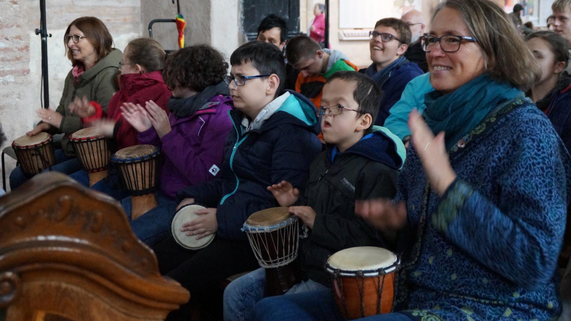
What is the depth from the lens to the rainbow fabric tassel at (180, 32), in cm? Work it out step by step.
Edge pixels: (179, 13), (183, 47)
Actual size across the view: about 34.8 cm
Apparent size = sqrt((183 - 179)^2 + (47 - 13)^2) = 34 px
Focal length: about 540 px
Depth = focal length * actual size / apparent size = 540 * 34.8 / 34 = 552.7 cm
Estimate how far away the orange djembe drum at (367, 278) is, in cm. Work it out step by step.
Edge pixels: (325, 265), (399, 265)
Actual size across the view: about 24.0 cm
Apparent size = 399 - 325 = 74 px
Depth = focal length * actual size / apparent size = 540 * 24.0 / 74 = 175.1 cm
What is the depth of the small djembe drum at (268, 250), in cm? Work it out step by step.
Edge pixels: (257, 211), (285, 293)
Actual size across the view: about 37.4 cm
Apparent size = sqrt((285 - 257)^2 + (293 - 211)^2) = 87 px
Depth = focal length * actual size / apparent size = 540 * 37.4 / 87 = 232.1 cm
